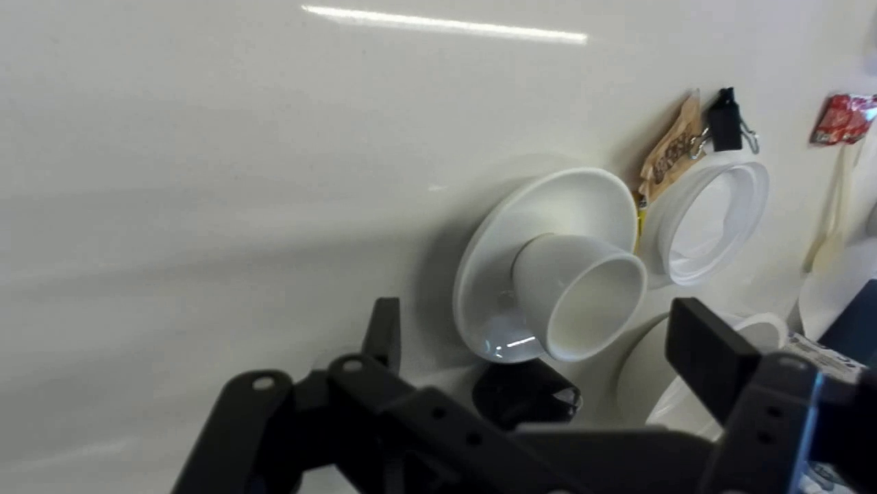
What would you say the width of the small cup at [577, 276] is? It's about 6.6cm across.
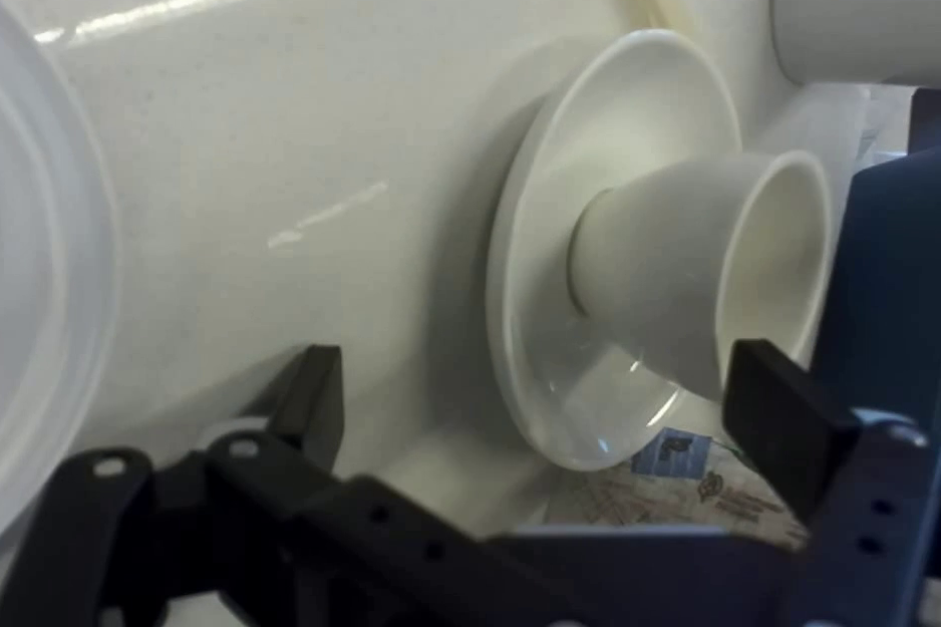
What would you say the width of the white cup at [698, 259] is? It's about 7.0cm across.
